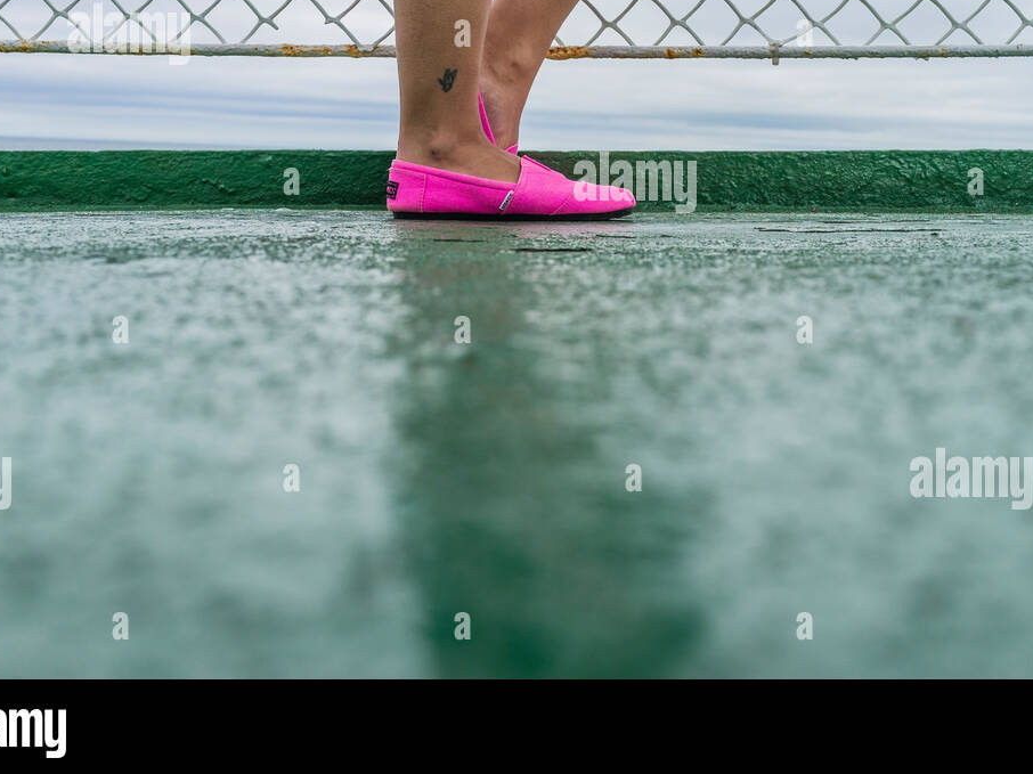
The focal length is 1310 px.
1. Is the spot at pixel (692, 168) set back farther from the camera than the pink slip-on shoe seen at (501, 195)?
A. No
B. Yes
B.
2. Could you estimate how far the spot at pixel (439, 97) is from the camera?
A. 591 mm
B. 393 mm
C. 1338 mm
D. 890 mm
C.
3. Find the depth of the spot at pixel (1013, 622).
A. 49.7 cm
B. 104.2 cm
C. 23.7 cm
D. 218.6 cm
A.
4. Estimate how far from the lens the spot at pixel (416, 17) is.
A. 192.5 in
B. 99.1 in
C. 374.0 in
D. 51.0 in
D.
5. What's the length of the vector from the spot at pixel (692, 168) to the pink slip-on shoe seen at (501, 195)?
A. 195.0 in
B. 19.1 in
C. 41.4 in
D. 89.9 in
B.
